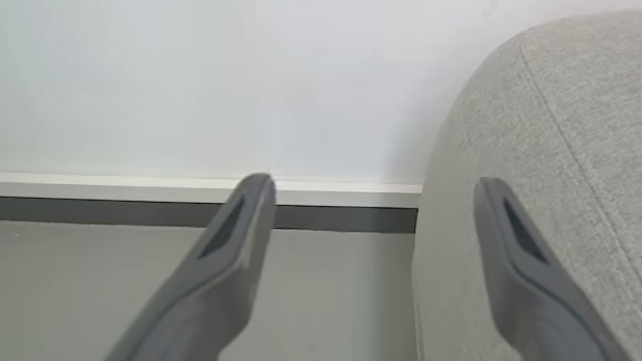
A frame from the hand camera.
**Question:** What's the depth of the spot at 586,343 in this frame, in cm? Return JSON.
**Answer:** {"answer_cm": 6.8}

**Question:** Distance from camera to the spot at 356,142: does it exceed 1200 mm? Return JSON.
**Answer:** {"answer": false}

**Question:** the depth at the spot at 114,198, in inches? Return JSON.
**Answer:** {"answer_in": 23.3}

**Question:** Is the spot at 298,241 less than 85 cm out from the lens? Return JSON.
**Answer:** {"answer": true}

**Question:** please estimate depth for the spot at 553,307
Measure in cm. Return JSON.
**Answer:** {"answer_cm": 7.4}

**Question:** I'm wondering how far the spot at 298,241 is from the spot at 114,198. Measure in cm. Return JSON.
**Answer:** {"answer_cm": 20.7}

